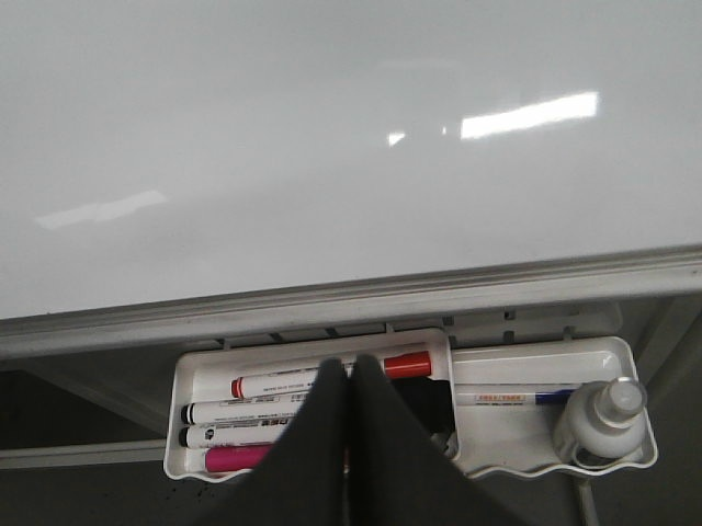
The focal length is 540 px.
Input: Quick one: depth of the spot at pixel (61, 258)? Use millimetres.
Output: That's 250 mm.
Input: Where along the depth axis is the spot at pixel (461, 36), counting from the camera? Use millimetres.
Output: Looks like 206 mm.
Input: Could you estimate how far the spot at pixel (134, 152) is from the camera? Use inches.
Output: 9.1 in or so.
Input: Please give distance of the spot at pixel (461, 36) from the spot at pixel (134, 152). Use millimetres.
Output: Just about 141 mm.
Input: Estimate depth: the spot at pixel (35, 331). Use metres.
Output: 0.262 m or so.
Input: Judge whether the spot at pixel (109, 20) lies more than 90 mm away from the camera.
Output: Yes
